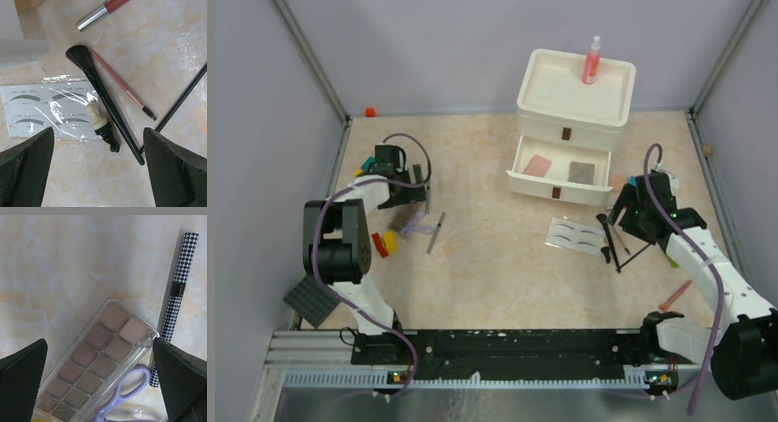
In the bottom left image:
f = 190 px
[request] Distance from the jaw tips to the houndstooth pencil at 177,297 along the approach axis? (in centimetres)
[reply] approximately 2.4 centimetres
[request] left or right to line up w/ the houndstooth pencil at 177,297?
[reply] right
